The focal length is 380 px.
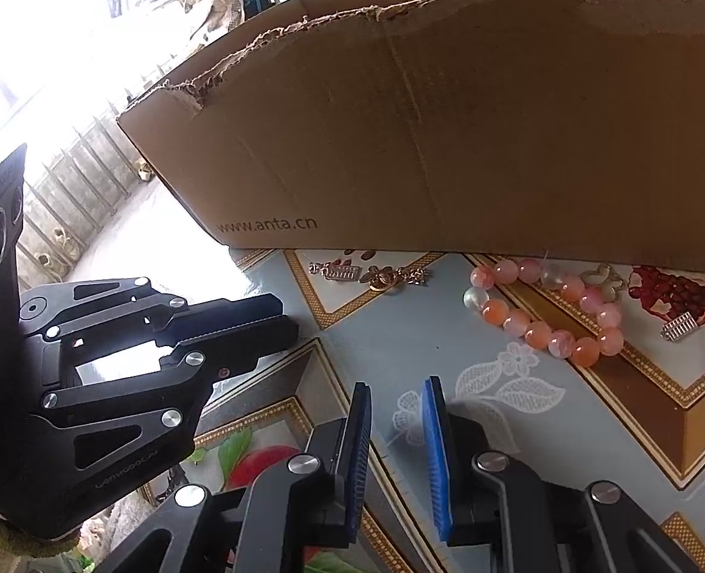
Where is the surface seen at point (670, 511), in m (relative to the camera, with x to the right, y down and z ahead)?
(0.095, 0.069, 0.067)

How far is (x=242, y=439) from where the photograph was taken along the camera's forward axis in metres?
0.147

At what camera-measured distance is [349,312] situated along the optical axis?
0.546ft

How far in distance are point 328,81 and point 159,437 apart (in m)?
0.124

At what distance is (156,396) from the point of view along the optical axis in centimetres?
11.4

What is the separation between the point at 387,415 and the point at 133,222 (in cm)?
210.4

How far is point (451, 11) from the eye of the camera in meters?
0.075

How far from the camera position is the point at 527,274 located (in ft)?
0.441

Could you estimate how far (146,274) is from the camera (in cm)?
27.2

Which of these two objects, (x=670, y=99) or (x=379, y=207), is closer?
(x=670, y=99)

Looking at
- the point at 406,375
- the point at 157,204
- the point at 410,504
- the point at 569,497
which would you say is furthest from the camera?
the point at 157,204

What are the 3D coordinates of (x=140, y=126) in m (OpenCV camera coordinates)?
(-0.111, -0.082, 0.158)

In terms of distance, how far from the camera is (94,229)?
6.739ft

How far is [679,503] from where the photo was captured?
66mm

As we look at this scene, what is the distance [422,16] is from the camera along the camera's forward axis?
7.9 cm

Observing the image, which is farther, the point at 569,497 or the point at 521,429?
the point at 521,429

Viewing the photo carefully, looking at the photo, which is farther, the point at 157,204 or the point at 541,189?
the point at 157,204

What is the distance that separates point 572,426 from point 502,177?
0.087 meters

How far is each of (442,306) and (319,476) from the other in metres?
0.093

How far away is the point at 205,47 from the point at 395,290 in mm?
206

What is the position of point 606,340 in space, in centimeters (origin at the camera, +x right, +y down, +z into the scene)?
(8.5, 1.8, 10.4)

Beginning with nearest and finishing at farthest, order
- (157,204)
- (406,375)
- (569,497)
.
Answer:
(569,497), (406,375), (157,204)

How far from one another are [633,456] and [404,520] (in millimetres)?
78
